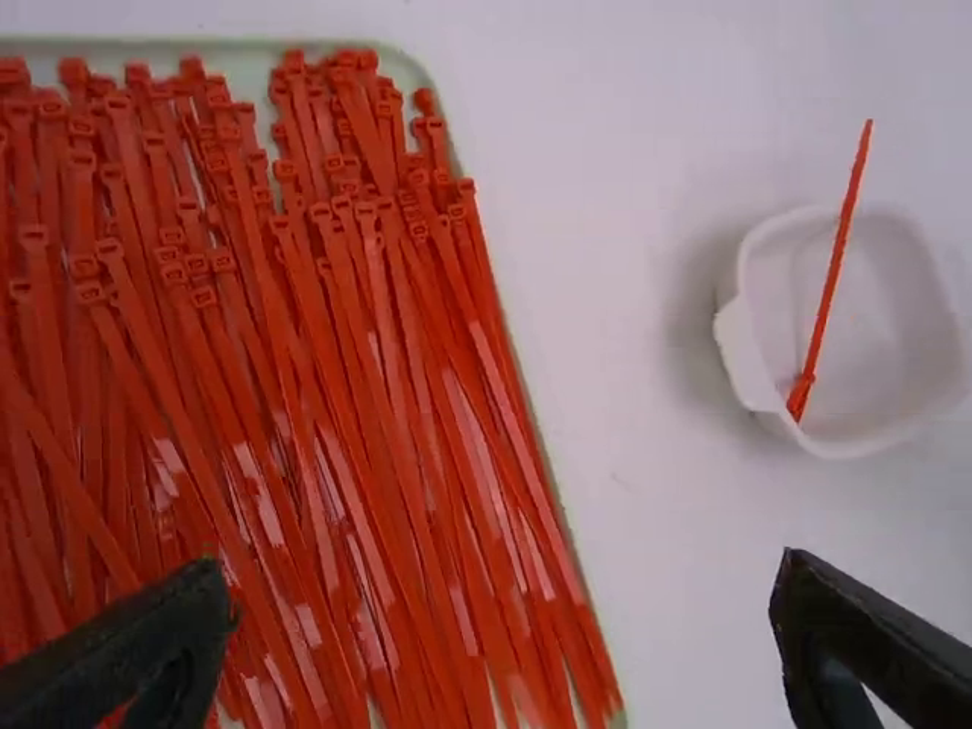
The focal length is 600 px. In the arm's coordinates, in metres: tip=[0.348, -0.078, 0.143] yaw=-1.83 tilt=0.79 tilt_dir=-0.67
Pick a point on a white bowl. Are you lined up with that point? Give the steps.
White bowl: pixel (912, 418)
Spot straight below the gripper: (352, 549)
Error right in the picture: about 0.329 m
Error up in the picture: about 0.071 m
Picture right, in the arm's axes = (cos(yaw), sin(yaw)) = (cos(-1.83), sin(-1.83)) = (-0.256, -0.967)
Picture up, in the arm's axes = (-sin(yaw), cos(yaw)) = (0.967, -0.256)
Move = error right * picture right + error up * picture up = 0.329 * (-0.256, -0.967) + 0.071 * (0.967, -0.256) = (-0.016, -0.336) m
New position = tip + move = (0.348, -0.078) + (-0.016, -0.336) = (0.332, -0.414) m
Distance to move = sqrt((-0.016)^2 + (-0.336)^2) = 0.336 m
Lined up (within 0.02 m)? 0.336 >= 0.02, so no
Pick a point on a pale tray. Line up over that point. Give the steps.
Pale tray: pixel (386, 61)
Spot straight below the gripper: (352, 549)
Error right in the picture: about 0.002 m
Error up in the picture: about 0.238 m
Picture right, in the arm's axes = (cos(yaw), sin(yaw)) = (cos(-1.83), sin(-1.83)) = (-0.256, -0.967)
Picture up, in the arm's axes = (-sin(yaw), cos(yaw)) = (0.967, -0.256)
Move = error right * picture right + error up * picture up = 0.002 * (-0.256, -0.967) + 0.238 * (0.967, -0.256) = (0.230, -0.063) m
New position = tip + move = (0.348, -0.078) + (0.230, -0.063) = (0.578, -0.141) m
Distance to move = sqrt(0.230^2 + (-0.063)^2) = 0.238 m
Lined up to begin with (within 0.02 m)? 0.238 >= 0.02, so no
